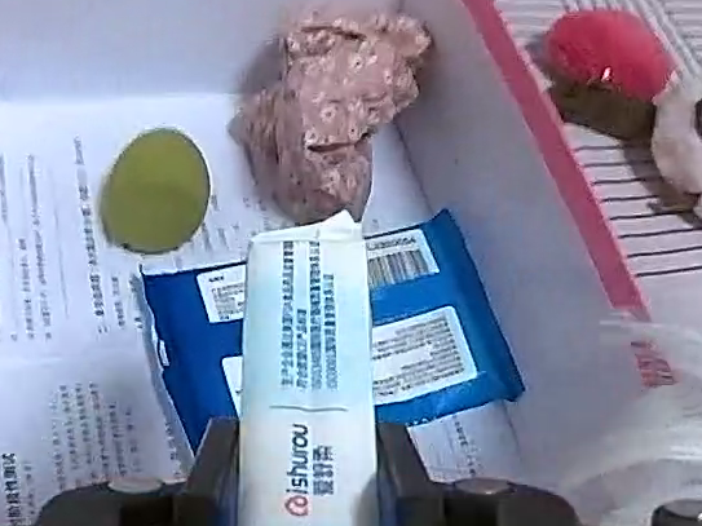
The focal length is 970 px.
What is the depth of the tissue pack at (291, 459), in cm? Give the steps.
Actual span: about 2.0 cm
Endpoints: (237, 462), (378, 456)
Apparent span = sqrt((378 - 237)^2 + (462 - 456)^2) = 141 px
Distance = focal length * actual span / apparent span = 970 * 2.0 / 141 = 13.8 cm
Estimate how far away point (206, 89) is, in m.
0.431
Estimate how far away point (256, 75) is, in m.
0.431
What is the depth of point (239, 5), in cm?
39.7
